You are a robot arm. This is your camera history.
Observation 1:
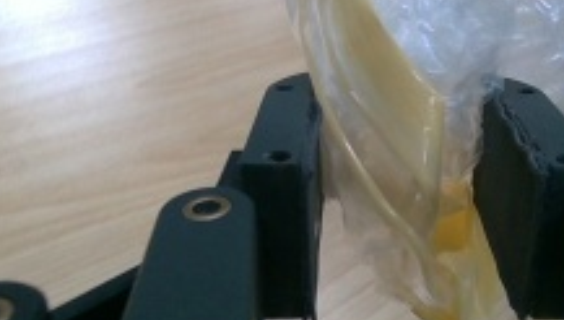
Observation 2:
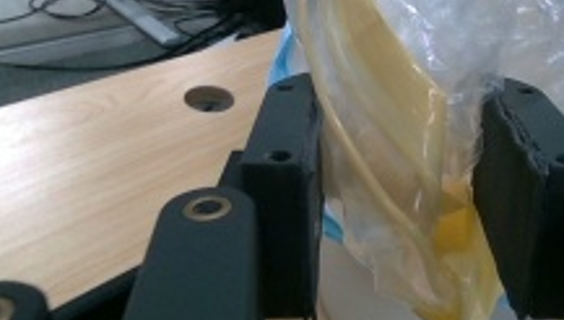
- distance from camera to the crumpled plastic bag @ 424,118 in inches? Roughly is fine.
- 4 inches
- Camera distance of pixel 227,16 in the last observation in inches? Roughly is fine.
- 84 inches
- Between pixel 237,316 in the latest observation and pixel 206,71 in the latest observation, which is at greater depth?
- pixel 206,71 in the latest observation
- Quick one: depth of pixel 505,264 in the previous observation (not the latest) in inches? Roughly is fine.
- 3 inches
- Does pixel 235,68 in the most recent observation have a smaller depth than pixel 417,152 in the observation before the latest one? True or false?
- false
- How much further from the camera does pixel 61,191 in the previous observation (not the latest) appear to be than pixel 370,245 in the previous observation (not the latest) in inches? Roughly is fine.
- 6 inches
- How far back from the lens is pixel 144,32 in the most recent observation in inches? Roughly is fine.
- 79 inches
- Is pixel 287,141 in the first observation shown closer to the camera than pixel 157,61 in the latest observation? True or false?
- true
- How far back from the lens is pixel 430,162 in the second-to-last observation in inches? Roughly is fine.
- 4 inches
